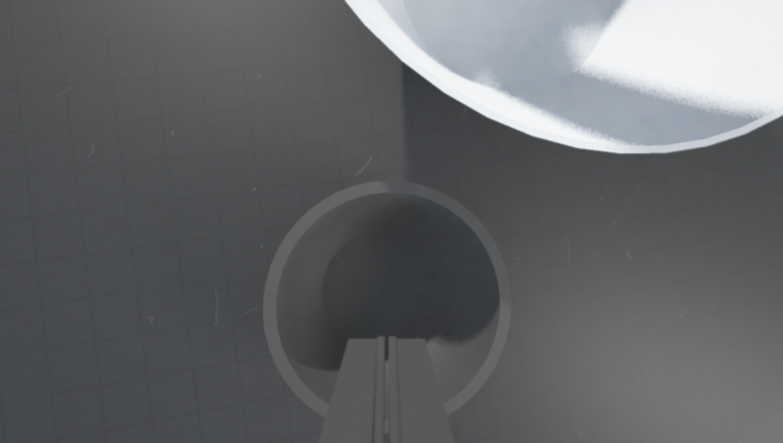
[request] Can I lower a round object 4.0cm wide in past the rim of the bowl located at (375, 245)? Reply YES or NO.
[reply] YES
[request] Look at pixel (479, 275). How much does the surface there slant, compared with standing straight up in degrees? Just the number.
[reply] 9
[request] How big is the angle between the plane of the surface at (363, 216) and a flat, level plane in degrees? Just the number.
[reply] 63
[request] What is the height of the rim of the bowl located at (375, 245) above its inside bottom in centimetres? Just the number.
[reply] 4.0
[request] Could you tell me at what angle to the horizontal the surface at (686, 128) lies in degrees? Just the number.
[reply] 63
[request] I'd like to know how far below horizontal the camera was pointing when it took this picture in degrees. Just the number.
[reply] 82
